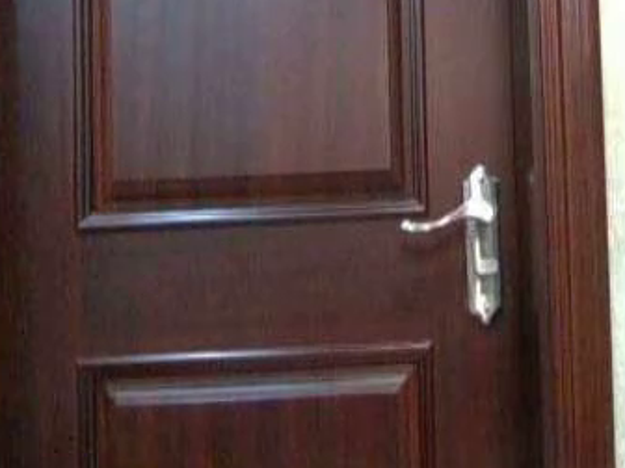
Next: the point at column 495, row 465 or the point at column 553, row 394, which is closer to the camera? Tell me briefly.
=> The point at column 553, row 394 is closer.
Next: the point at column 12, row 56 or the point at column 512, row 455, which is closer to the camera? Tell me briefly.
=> The point at column 512, row 455 is closer.
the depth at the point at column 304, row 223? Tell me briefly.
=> Somewhere near 78.7 centimetres.
